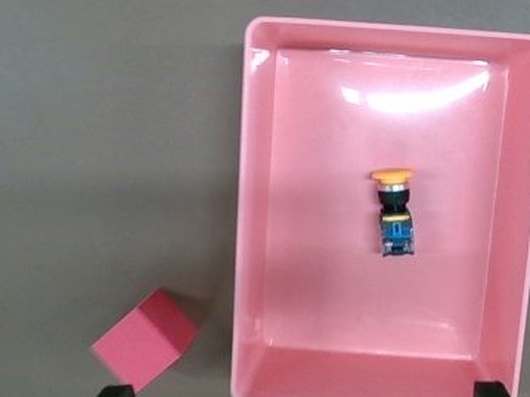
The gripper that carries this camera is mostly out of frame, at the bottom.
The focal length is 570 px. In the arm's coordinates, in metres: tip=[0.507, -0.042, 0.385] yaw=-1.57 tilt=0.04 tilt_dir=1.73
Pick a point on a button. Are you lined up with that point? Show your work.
Button: at (396, 213)
Going straight down, the gripper lands at: (345, 197)
Gap right in the image: about 0.046 m
Gap up in the image: about -0.010 m
Image right, in the arm's axes = (cos(yaw), sin(yaw)) = (cos(-1.57), sin(-1.57)) = (0.001, -1.000)
Image up, in the arm's axes = (-sin(yaw), cos(yaw)) = (1.000, 0.001)
Move = gap right * image right + gap up * image up = 0.046 * (0.001, -1.000) + (-0.010) * (1.000, 0.001) = (-0.010, -0.046) m
Goal = tip + move = (0.507, -0.042) + (-0.010, -0.046) = (0.497, -0.088) m
Distance to move = sqrt((-0.010)^2 + (-0.046)^2) = 0.047 m
Lined up (within 0.02 m)? 0.047 >= 0.02, so no
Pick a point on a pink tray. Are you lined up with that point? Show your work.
Pink tray: at (247, 213)
Going straight down, the gripper lands at: (345, 197)
Gap right in the image: about -0.082 m
Gap up in the image: about -0.003 m
Image right, in the arm's axes = (cos(yaw), sin(yaw)) = (cos(-1.57), sin(-1.57)) = (0.001, -1.000)
Image up, in the arm's axes = (-sin(yaw), cos(yaw)) = (1.000, 0.001)
Move = gap right * image right + gap up * image up = -0.082 * (0.001, -1.000) + (-0.003) * (1.000, 0.001) = (-0.003, 0.082) m
Goal = tip + move = (0.507, -0.042) + (-0.003, 0.082) = (0.504, 0.040) m
Distance to move = sqrt((-0.003)^2 + 0.082^2) = 0.082 m
Lined up (within 0.02 m)? 0.082 >= 0.02, so no
